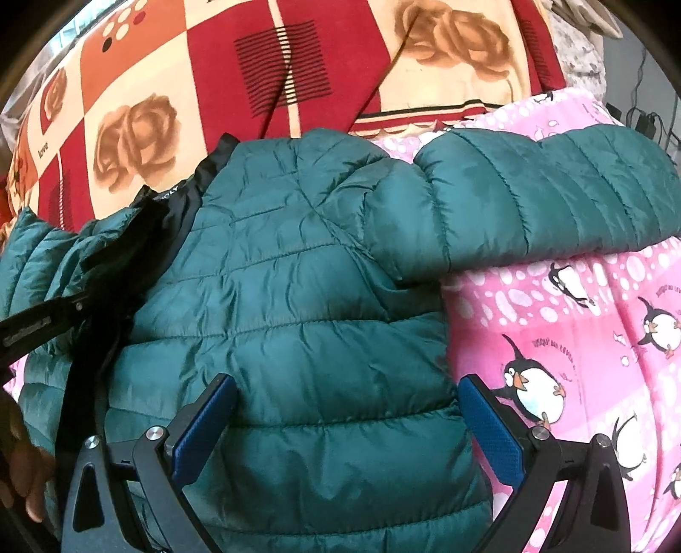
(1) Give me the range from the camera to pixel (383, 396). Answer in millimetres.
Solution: Roughly 100 mm from the viewpoint.
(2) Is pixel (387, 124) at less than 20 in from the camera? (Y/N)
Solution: Y
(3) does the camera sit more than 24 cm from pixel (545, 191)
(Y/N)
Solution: N
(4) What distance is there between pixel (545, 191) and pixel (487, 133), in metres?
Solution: Approximately 0.088 m.
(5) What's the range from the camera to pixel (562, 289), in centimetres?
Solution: About 15.2 cm from the camera.
